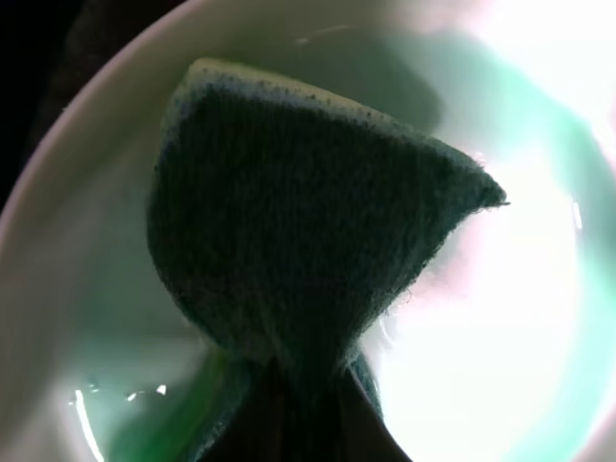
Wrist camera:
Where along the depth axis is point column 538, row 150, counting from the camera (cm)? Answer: 10.9 centimeters.
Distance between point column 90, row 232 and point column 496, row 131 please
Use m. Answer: About 0.102 meters, straight-line.
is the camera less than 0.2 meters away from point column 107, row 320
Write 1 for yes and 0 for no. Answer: 1
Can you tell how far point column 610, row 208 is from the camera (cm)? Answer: It's about 11.5 centimeters away.
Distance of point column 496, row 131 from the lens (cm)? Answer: It's 10.7 centimeters away.
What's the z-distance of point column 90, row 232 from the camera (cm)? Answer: 9.6 centimeters or so.
